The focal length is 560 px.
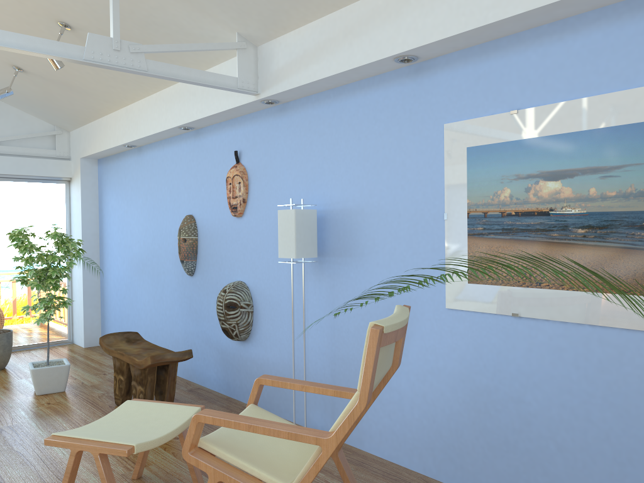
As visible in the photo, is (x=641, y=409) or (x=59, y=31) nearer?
(x=641, y=409)

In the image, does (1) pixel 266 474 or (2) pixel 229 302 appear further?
(2) pixel 229 302

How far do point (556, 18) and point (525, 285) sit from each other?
3.80ft

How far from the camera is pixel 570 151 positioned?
235cm

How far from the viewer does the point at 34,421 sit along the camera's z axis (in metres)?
3.94

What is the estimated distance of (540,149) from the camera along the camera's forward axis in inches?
96.4

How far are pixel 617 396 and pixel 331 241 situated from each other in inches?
71.2

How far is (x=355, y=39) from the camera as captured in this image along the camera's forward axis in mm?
3026

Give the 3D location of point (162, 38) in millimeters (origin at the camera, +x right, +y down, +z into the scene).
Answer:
(-1130, -1437, 3953)

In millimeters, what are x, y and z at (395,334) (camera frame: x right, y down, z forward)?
(281, 355, 2120)

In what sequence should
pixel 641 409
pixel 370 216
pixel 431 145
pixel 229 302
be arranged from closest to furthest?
pixel 641 409, pixel 431 145, pixel 370 216, pixel 229 302

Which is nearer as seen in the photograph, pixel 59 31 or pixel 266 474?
pixel 266 474

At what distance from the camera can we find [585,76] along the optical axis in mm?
2305

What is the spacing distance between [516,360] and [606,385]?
15.8 inches

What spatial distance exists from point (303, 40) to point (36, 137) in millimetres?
4501

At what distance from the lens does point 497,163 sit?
2609 millimetres

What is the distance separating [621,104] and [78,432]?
2.71 metres

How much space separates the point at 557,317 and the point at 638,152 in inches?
29.5

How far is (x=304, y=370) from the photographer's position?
3542 millimetres

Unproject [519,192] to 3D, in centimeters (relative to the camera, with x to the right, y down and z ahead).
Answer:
(89, -22, 253)

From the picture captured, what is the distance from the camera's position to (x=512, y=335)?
8.46ft

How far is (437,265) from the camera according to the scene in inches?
114

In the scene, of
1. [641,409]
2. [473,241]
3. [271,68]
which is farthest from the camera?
[271,68]
